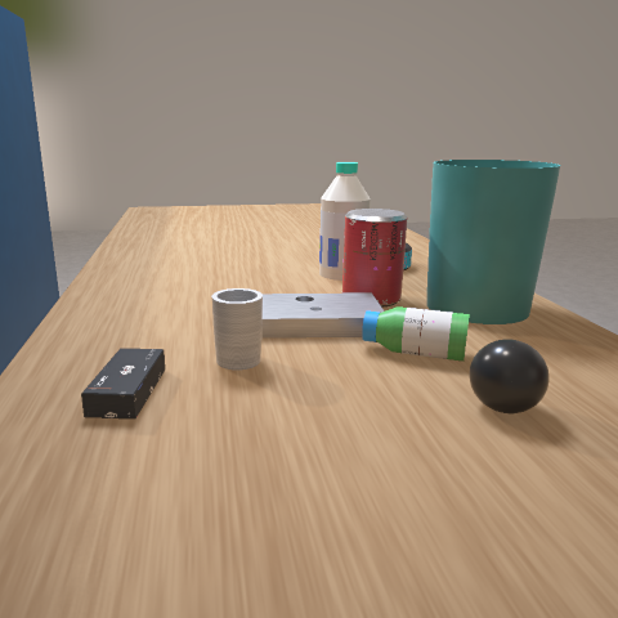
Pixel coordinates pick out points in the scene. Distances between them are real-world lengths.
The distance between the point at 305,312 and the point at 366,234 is 12.7cm.
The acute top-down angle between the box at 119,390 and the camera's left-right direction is 89°.
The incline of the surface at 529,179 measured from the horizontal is 88°.
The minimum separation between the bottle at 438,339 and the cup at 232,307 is 9.9cm.
